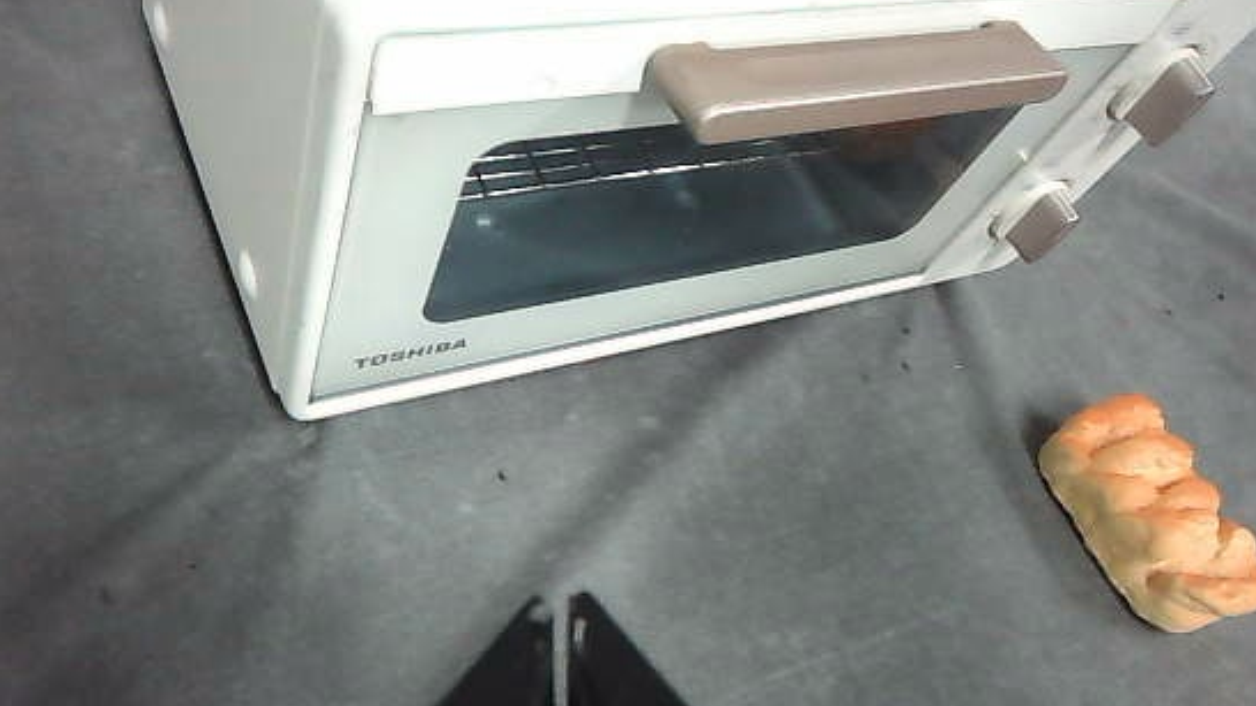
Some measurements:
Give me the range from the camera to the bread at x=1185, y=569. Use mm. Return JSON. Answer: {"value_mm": 434}
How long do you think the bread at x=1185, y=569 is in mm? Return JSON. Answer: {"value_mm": 102}
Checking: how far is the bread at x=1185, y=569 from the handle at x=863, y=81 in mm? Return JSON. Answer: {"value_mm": 283}
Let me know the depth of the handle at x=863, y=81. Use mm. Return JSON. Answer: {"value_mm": 281}
